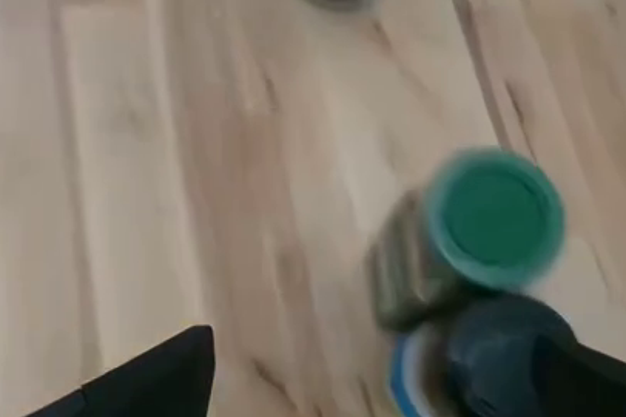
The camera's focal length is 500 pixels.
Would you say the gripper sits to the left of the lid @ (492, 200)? Yes
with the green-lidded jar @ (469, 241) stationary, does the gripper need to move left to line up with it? No
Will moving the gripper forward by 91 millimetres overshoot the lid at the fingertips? Yes
